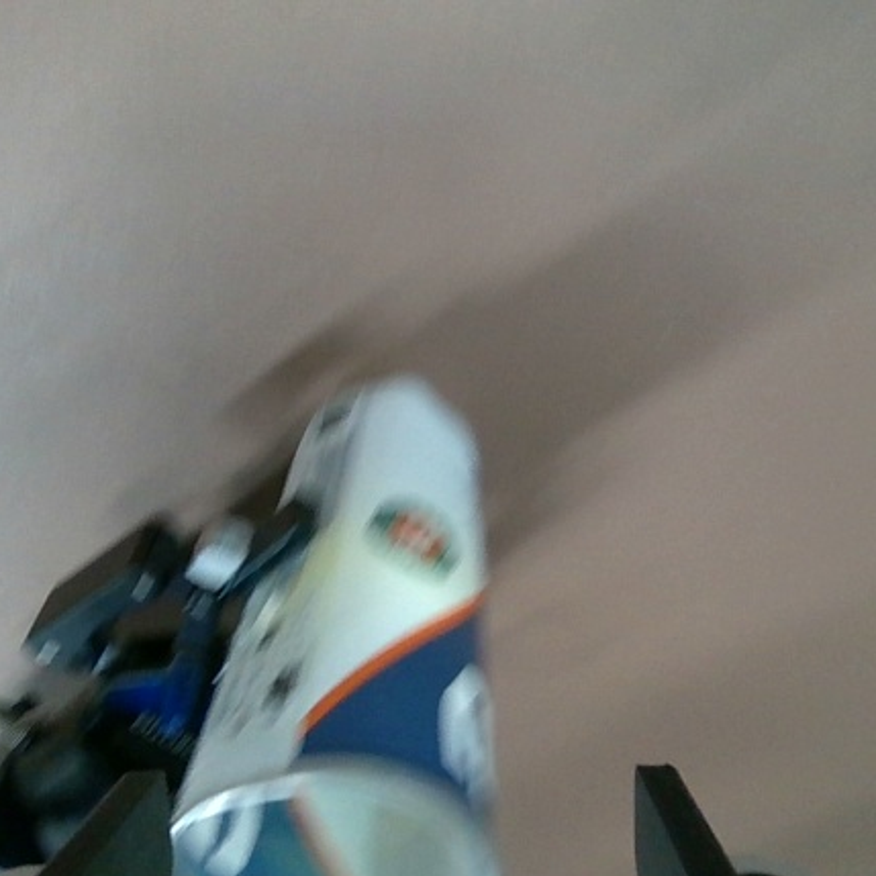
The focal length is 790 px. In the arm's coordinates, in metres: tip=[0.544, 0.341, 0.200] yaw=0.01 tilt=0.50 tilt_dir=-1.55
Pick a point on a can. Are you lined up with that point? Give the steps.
Can: pixel (335, 856)
Going straight down, the gripper lands at: (407, 699)
Error right in the picture ≈ -0.018 m
Error up in the picture ≈ -0.036 m
Picture right, in the arm's axes = (cos(yaw), sin(yaw)) = (cos(0.01), sin(0.01)) = (1.000, 0.010)
Picture up, in the arm's axes = (-sin(yaw), cos(yaw)) = (-0.010, 1.000)
Move = error right · picture right + error up · picture up = -0.018 · (1.000, 0.010) + (-0.036) · (-0.010, 1.000) = (-0.018, -0.036) m
Target = tip + move = (0.544, 0.341) + (-0.018, -0.036) = (0.526, 0.305) m
Distance to move = √((-0.018)² + (-0.036)²) = 0.040 m
Lined up (within 0.02 m)? 0.040 ≥ 0.02, so no
